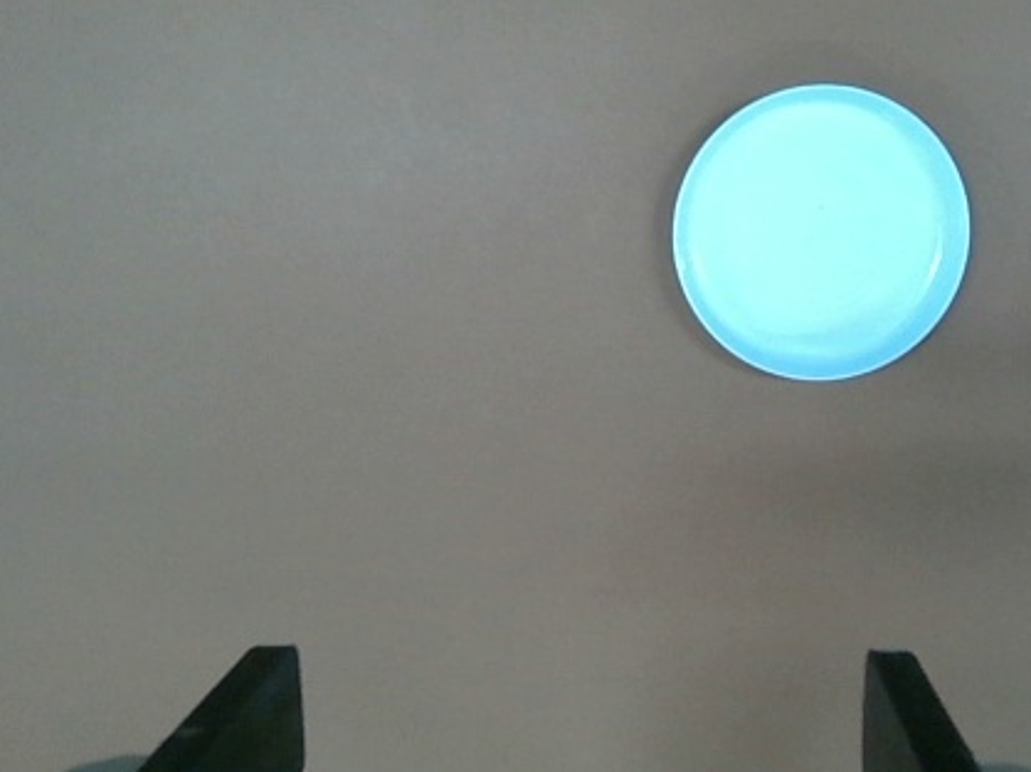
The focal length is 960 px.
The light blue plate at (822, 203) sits 61 centimetres from the camera.
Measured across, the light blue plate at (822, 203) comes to 19 centimetres.
